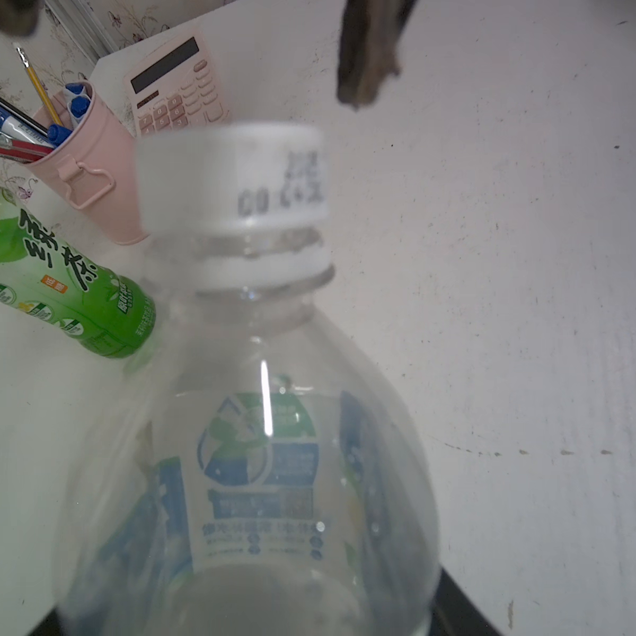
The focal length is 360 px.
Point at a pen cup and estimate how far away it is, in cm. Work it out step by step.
Location: (89, 166)
Edge pixels: (67, 202), (128, 132)
Span in the image = sqrt((128 - 67)^2 + (202 - 132)^2) = 93 px
Real span: about 8.4 cm
Depth = focal length * real span / span in the image = 360 * 8.4 / 93 = 32.5 cm
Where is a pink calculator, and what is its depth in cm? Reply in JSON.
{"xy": [174, 89], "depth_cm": 43.9}
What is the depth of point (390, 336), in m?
0.24
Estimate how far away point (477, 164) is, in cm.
26.7
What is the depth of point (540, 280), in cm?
21.9
